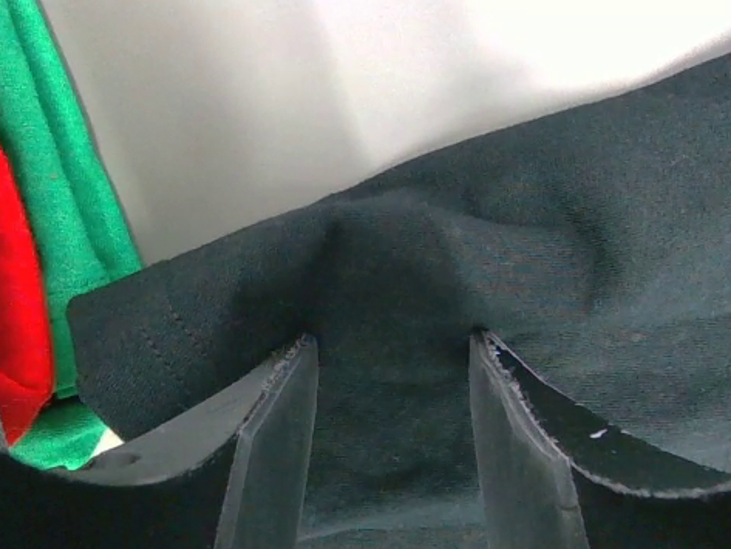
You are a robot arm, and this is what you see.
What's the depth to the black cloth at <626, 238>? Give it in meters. 0.127 m.
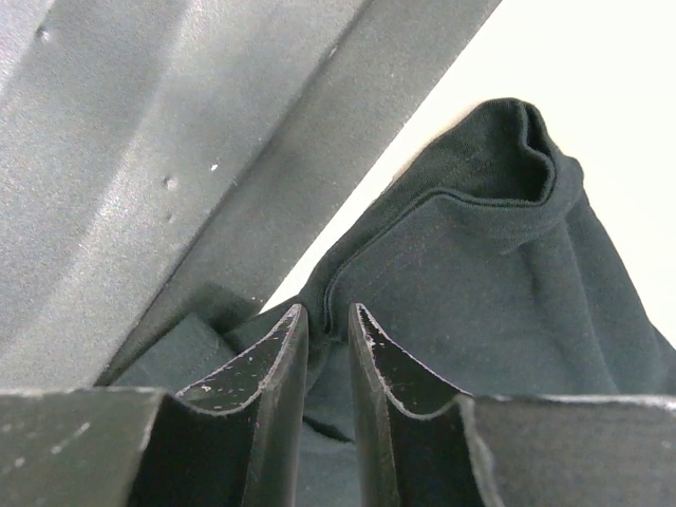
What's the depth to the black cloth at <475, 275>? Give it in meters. 0.166 m.
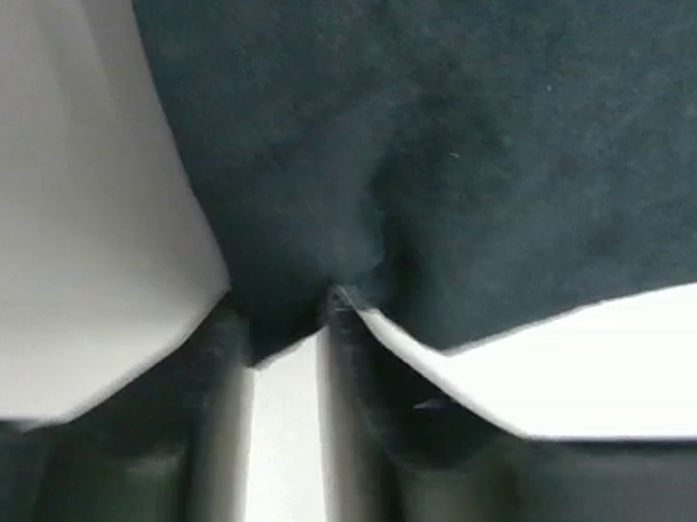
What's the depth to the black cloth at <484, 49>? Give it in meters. 0.128 m.
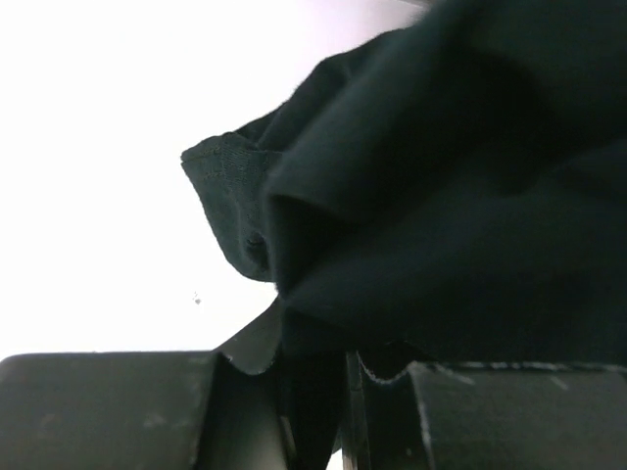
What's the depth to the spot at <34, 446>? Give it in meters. 0.030 m.
